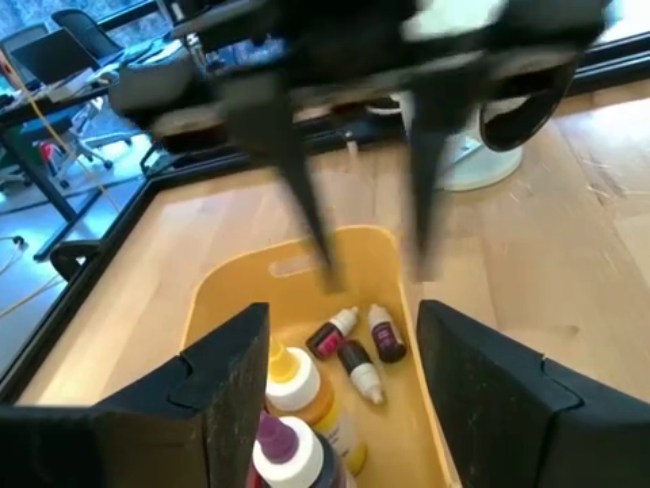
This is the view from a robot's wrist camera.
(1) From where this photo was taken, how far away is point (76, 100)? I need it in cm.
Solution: Approximately 198.9 cm.
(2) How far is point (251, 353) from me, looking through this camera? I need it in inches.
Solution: Point (251, 353) sits about 3.3 in away.
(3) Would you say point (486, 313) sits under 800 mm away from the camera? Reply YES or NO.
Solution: YES
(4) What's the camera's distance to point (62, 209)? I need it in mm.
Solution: That's 3299 mm.
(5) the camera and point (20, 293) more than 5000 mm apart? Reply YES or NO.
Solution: NO
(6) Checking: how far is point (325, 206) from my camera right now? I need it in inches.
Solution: About 19.5 in.
